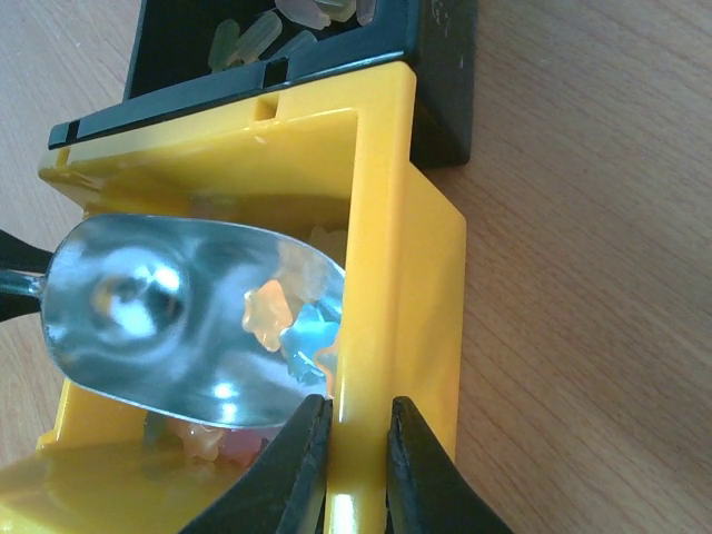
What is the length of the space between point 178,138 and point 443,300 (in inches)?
3.29

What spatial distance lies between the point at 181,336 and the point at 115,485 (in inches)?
2.35

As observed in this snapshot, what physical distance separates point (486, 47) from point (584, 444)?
139mm

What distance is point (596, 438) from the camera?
121 millimetres

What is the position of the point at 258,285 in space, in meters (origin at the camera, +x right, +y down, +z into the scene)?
(-0.030, 0.006, 0.135)

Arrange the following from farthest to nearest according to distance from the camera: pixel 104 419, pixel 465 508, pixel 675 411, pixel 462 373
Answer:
1. pixel 104 419
2. pixel 462 373
3. pixel 675 411
4. pixel 465 508

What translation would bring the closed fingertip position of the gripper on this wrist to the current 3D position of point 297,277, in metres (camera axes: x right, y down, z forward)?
(-0.019, -0.030, 0.035)

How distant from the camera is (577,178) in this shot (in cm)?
13.7

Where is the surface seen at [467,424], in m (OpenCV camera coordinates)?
(0.036, 0.051, 0.139)

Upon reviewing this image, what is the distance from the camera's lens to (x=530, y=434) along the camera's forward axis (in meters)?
0.130

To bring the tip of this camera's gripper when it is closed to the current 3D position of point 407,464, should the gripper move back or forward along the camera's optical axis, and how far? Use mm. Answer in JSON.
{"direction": "back", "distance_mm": 29}

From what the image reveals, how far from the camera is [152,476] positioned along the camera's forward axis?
157 mm

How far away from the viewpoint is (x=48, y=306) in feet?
0.470

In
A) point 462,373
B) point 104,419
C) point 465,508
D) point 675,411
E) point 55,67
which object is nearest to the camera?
point 465,508

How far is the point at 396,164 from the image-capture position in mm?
82

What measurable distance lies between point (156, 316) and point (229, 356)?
0.030m

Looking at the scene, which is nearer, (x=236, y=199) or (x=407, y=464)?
(x=407, y=464)

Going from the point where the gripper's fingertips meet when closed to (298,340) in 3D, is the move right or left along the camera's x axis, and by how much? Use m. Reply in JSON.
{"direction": "left", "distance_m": 0.018}

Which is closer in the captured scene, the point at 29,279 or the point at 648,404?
the point at 648,404

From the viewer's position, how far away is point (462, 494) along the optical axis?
0.059m

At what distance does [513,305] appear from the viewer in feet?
0.457

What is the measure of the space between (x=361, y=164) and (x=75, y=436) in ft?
0.542

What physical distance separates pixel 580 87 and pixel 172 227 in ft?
0.463

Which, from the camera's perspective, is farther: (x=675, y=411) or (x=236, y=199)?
(x=236, y=199)

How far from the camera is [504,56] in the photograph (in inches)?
6.21

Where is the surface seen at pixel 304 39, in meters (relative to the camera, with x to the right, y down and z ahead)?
(-0.025, -0.107, 0.204)

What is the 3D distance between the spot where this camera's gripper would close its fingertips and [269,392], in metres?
0.042
